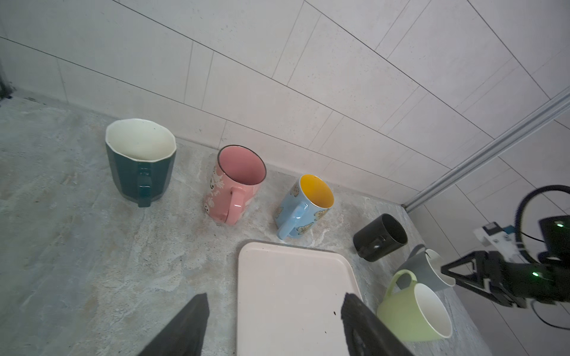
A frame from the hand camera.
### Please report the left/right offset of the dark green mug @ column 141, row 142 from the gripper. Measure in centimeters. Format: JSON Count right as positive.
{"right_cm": -21.1}

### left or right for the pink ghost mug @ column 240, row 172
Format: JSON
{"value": "left"}

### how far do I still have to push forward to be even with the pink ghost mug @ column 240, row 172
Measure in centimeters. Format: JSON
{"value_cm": 29.9}

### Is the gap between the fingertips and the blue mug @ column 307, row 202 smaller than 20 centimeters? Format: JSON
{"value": false}

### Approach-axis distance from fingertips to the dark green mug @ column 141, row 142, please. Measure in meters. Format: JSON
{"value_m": 0.259}

